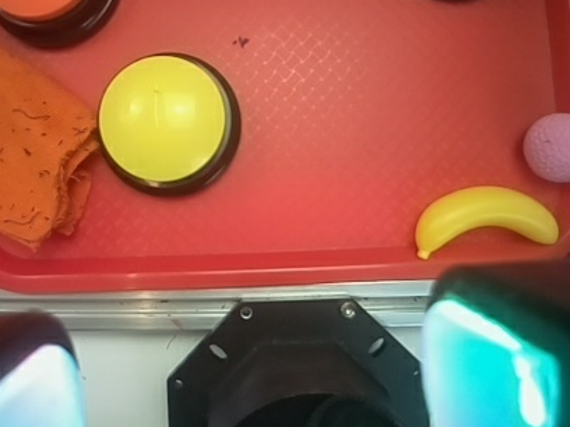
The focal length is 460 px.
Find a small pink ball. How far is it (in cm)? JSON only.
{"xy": [562, 141], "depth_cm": 26.3}
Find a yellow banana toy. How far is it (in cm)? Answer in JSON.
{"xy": [465, 210], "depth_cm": 27.1}
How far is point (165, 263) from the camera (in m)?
0.286
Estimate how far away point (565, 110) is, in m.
0.289
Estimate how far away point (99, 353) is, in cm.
29.2
